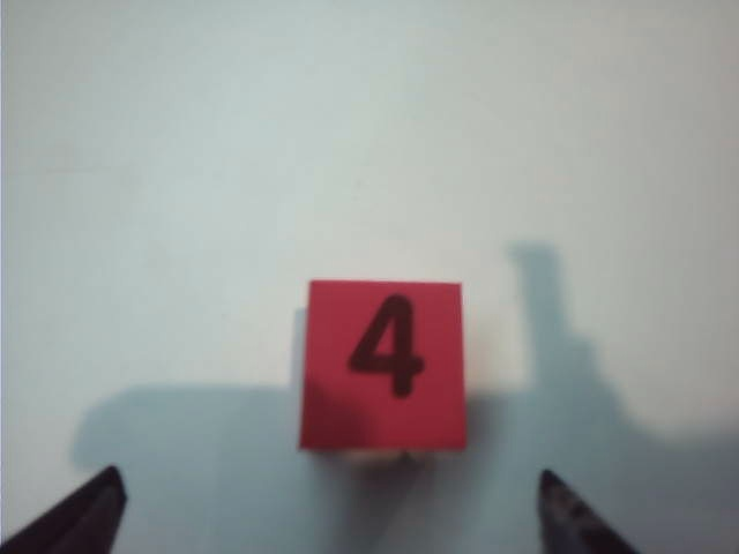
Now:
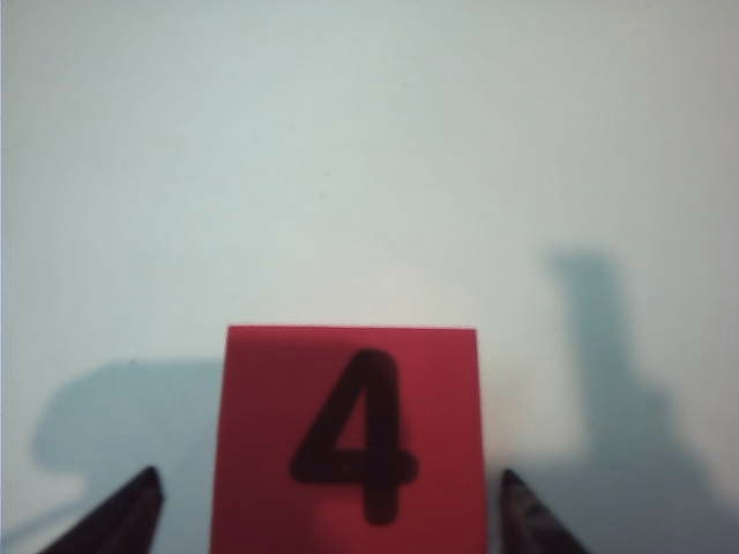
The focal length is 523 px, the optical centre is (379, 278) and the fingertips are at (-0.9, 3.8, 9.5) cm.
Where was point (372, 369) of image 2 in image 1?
[397, 306]
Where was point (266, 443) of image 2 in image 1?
[333, 349]
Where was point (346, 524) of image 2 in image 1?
[381, 398]
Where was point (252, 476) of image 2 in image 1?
[326, 368]
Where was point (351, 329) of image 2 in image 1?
[385, 282]
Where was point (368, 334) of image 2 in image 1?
[395, 285]
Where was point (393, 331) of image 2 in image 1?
[410, 284]
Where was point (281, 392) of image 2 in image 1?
[342, 319]
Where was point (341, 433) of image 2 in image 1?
[378, 344]
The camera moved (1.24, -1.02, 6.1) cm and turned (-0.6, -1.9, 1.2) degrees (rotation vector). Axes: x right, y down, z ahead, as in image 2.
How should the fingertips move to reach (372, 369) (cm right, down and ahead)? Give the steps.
In image 1: (397, 306)
Lens distortion: small
Without the rotation = (397, 306) rotated by (0.6, 1.9, -1.2) degrees = (415, 300)
Parallax in y = 300 − 369 = -69 px
Pixels from centre = 300 − 278 = 22 px
Depth = (focal length × move down − pixels from centre × move ahead) / parallax = (523 × (-1.02) − 22 × 6.1) / (-69) = (-533.46 − 134.2) / (-69) = -667.66 / (-69) = 9.7 cm
Right of the camera = (x − centre x) × depth / focal length = (372 − 379) × 9.7 / 523 = -0.1 cm
Down from the camera = (y − centre y) × depth / focal length = (369 − 278) × 9.7 / 523 = 1.7 cm
From the fingertips = (right, down, depth) − fingertips = (-0.1, 1.7, 9.7) − (-0.9, 3.8, 9.5) = (0.8, -2.1, 0.2) cm
Between the fingers? maybe
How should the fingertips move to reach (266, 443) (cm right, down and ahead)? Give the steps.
In image 1: (333, 349)
Lens distortion: small
Without the rotation = (333, 349) rotated by (0.6, 1.9, -1.2) degrees = (352, 344)
Parallax in y = 344 − 443 = -99 px
Pixels from centre = 344 − 278 = 66 px
Depth = (focal length × move down − pixels from centre × move ahead) / parallax = (523 × (-1.02) − 66 × 6.1) / (-99) = (-533.46 − 402.6) / (-99) = -936.06 / (-99) = 9.5 cm
Right of the camera = (x − centre x) × depth / focal length = (266 − 379) × 9.5 / 523 = -2.1 cm
Down from the camera = (y − centre y) × depth / focal length = (443 − 278) × 9.5 / 523 = 3.0 cm
From the fingertips = (right, down, depth) − fingertips = (-2.1, 3.0, 9.5) − (-0.9, 3.8, 9.5) = (-1.2, -0.8, 0.0) cm
Between the fingers? yes
